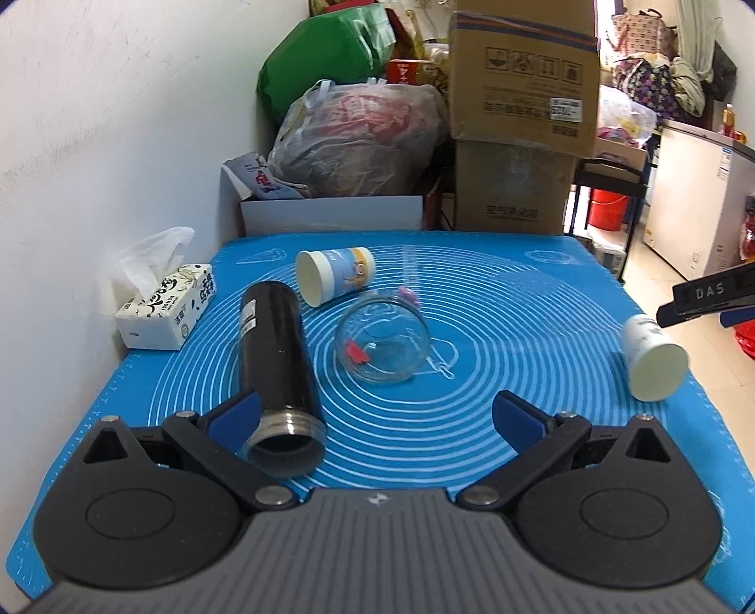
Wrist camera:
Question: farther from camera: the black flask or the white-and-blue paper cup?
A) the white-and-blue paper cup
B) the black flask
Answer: A

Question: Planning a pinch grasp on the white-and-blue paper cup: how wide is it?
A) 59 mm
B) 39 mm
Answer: A

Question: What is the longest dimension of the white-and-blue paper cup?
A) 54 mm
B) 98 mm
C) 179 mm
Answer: B

